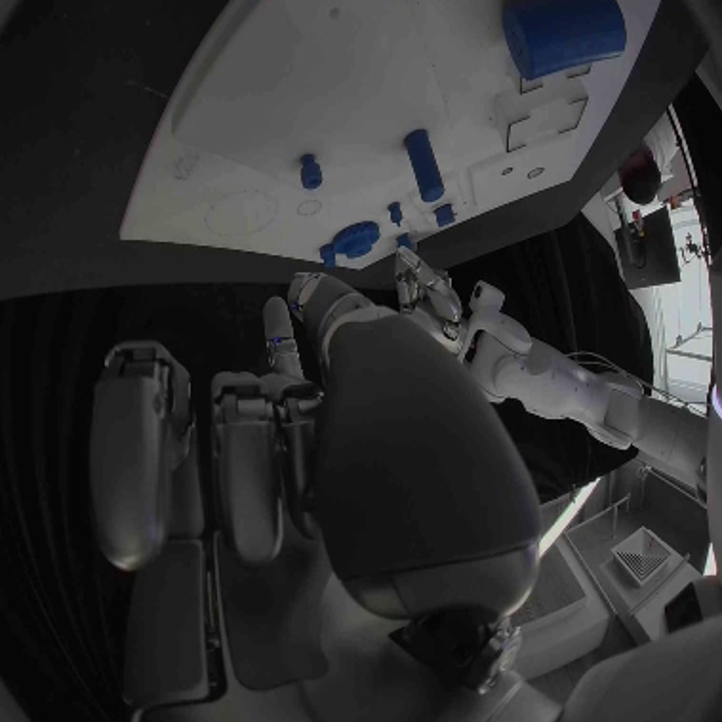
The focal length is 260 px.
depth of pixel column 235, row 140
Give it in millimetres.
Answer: about 101 millimetres
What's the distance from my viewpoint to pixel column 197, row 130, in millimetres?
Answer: about 84 millimetres
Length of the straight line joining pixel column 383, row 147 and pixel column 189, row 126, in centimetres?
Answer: about 11.9 centimetres
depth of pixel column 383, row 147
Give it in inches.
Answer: about 5.8 inches
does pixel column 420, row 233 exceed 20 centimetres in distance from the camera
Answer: yes
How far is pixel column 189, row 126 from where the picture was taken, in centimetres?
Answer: about 8.0 centimetres
